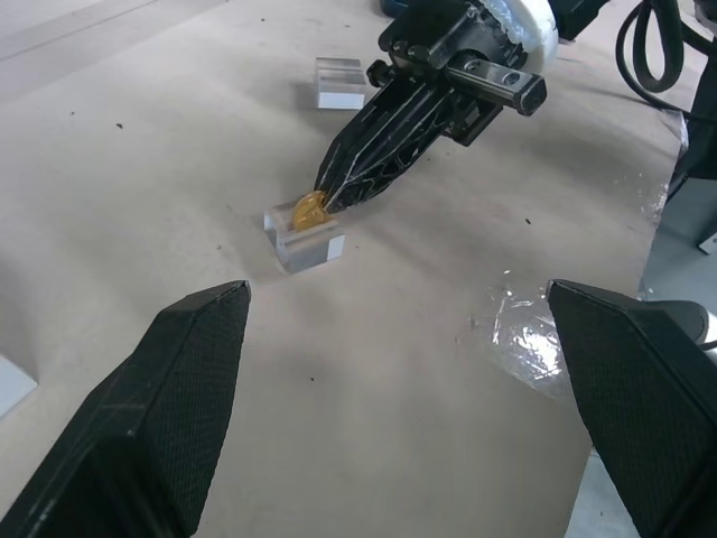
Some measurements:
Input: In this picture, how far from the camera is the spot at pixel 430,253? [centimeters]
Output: 23.3
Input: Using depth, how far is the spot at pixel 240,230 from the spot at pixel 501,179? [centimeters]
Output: 16.1
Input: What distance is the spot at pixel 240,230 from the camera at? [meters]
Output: 0.223
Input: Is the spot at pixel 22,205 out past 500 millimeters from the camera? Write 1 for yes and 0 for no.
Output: 0
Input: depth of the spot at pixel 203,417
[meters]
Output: 0.073
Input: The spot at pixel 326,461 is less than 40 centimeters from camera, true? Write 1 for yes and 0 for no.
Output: 1
